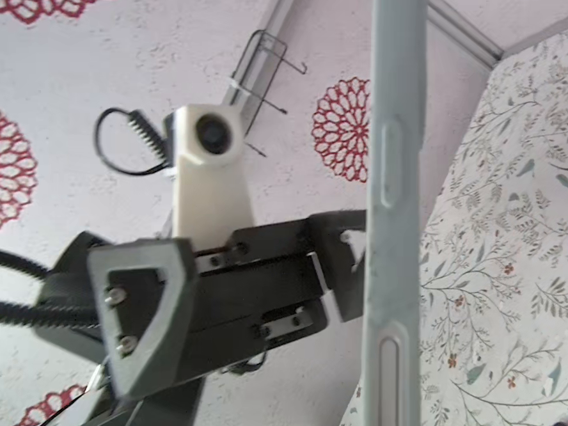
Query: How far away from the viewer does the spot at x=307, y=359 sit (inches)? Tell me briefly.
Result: The spot at x=307, y=359 lies at roughly 30.6 inches from the camera.
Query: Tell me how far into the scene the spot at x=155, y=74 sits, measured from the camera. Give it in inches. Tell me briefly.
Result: From where the picture was taken, the spot at x=155, y=74 is about 28.9 inches away.
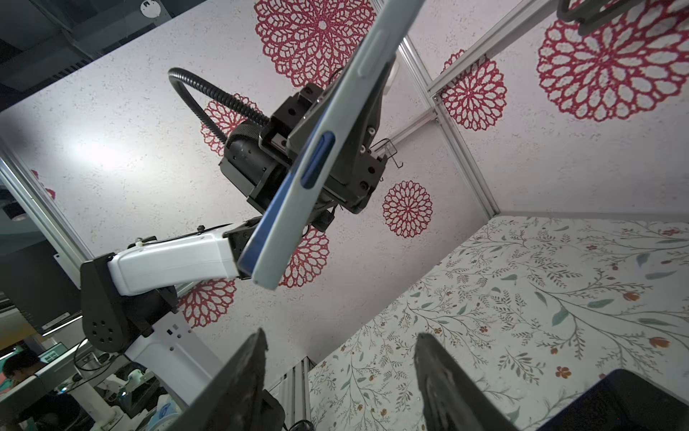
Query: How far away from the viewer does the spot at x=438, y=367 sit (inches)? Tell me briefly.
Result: The spot at x=438, y=367 lies at roughly 2.9 inches from the camera.
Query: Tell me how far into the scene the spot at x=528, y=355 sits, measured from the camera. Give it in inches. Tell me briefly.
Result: From where the picture was taken, the spot at x=528, y=355 is about 14.1 inches away.
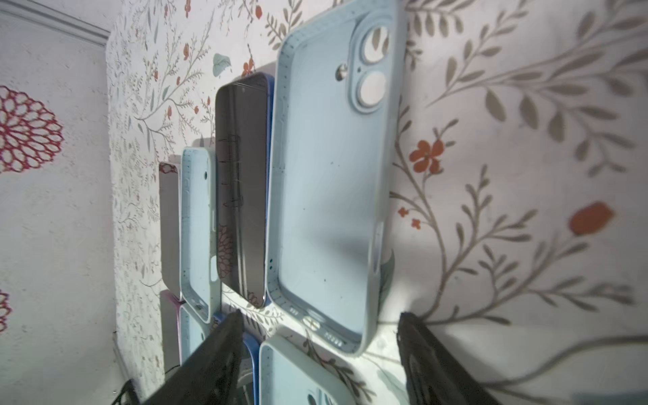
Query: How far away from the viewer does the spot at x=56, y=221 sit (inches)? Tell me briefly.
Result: The spot at x=56, y=221 lies at roughly 21.4 inches from the camera.
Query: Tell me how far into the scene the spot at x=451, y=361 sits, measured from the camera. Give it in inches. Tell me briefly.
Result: From where the picture was taken, the spot at x=451, y=361 is about 2.6 inches away.
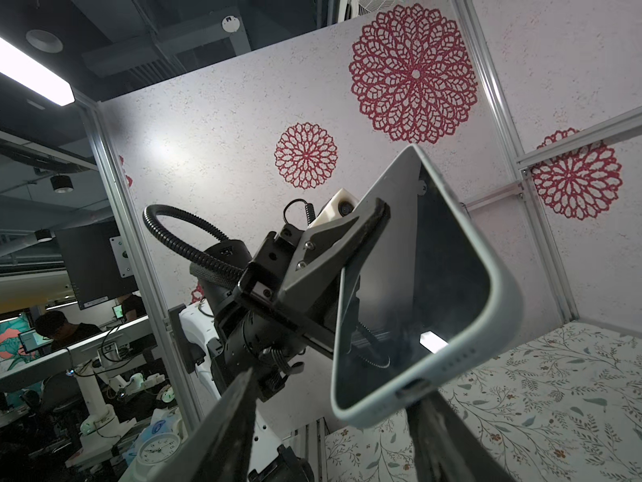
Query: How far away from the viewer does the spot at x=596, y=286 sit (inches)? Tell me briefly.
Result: The spot at x=596, y=286 lies at roughly 25.4 inches from the camera.
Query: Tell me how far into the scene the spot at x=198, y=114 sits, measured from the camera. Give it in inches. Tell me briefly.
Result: From where the picture was taken, the spot at x=198, y=114 is about 28.2 inches away.
